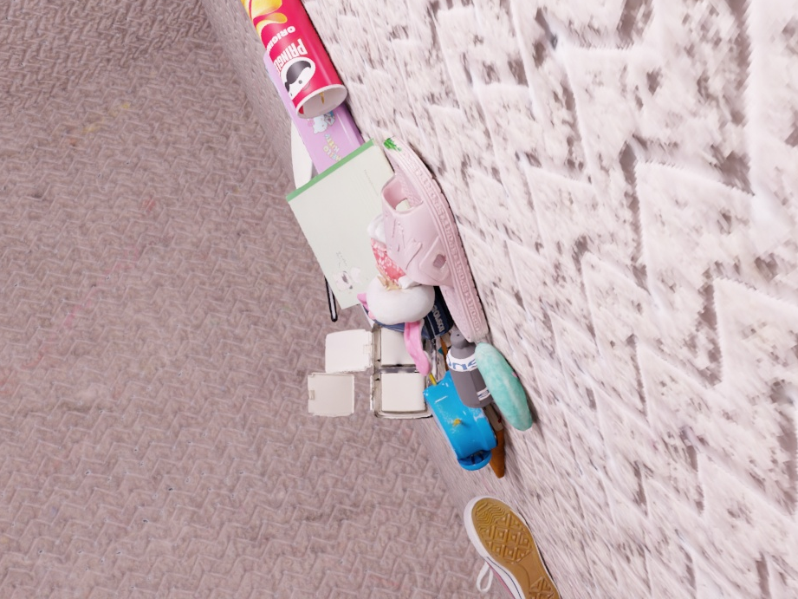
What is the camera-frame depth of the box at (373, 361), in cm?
117.1
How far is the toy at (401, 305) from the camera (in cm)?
92.6
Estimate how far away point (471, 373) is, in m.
0.910
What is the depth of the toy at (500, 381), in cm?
82.7
